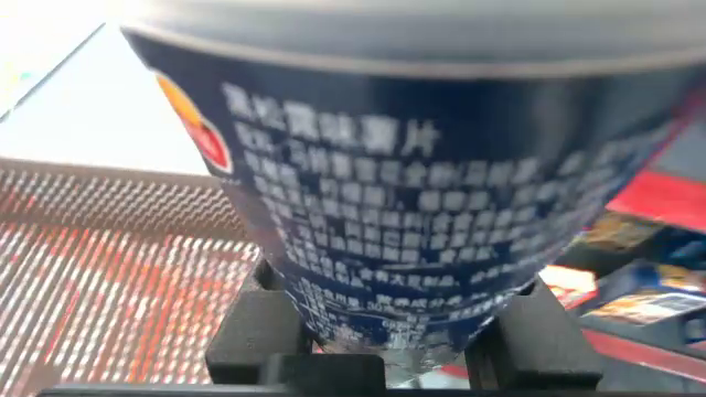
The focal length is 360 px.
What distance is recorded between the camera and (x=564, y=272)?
0.62 meters
